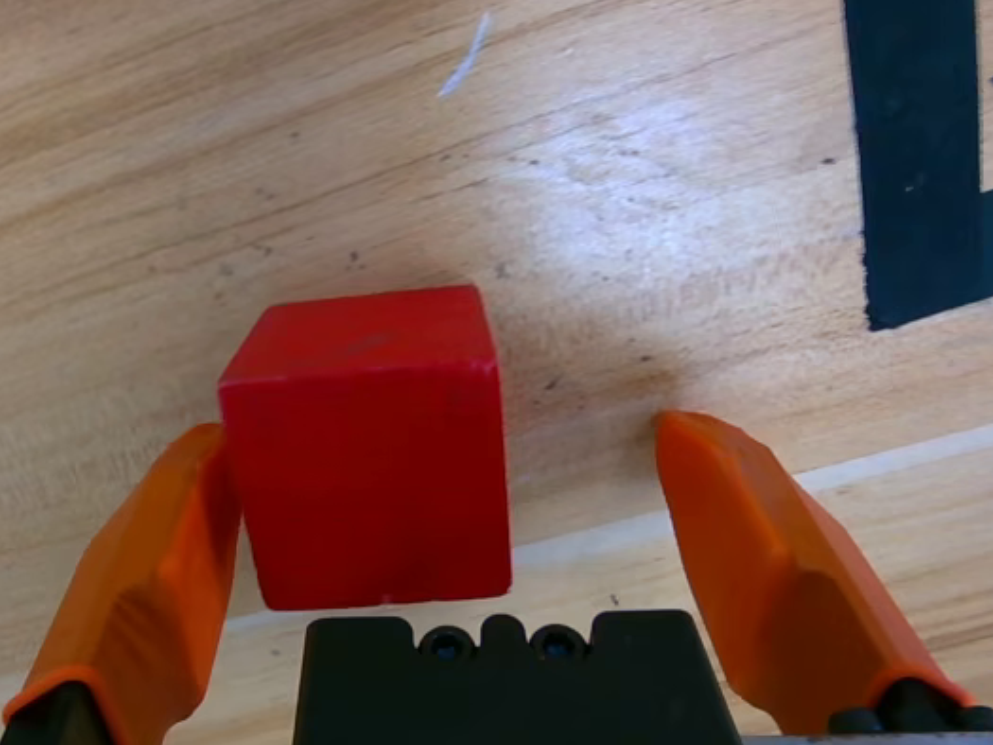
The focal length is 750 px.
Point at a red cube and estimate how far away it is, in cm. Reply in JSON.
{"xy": [360, 401], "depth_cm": 10.3}
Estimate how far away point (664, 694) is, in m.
0.073
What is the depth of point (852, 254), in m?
0.133
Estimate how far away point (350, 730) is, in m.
0.071
